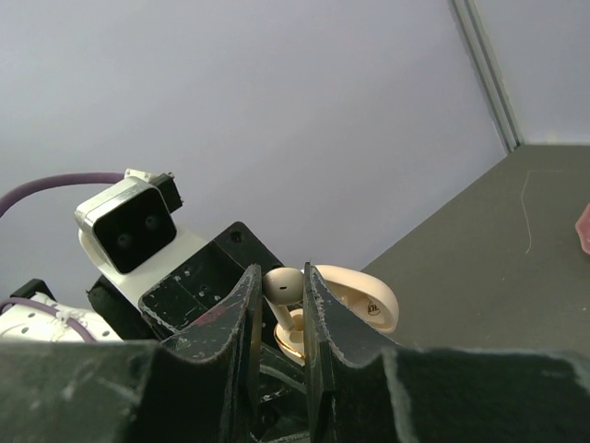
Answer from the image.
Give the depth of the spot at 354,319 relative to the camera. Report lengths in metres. 0.091 m
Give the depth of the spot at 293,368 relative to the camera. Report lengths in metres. 0.154 m
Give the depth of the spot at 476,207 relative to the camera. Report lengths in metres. 0.672 m
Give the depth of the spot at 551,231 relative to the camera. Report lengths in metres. 0.520 m
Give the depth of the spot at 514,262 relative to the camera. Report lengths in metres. 0.509 m
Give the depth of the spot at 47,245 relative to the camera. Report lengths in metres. 0.587 m
